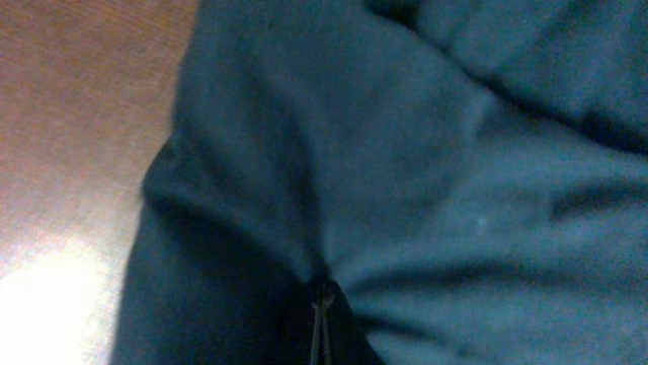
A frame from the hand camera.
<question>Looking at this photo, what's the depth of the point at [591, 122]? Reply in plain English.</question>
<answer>The depth of the point at [591, 122] is 0.121 m.</answer>
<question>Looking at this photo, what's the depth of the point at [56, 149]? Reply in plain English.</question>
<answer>The depth of the point at [56, 149] is 0.115 m.</answer>
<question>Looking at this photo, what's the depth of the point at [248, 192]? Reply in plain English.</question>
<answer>The depth of the point at [248, 192] is 0.115 m.</answer>
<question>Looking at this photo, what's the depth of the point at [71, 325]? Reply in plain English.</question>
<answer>The depth of the point at [71, 325] is 0.120 m.</answer>
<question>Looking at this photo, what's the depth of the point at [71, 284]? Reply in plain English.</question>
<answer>The depth of the point at [71, 284] is 0.119 m.</answer>
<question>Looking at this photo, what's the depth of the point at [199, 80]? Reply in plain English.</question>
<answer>The depth of the point at [199, 80] is 0.113 m.</answer>
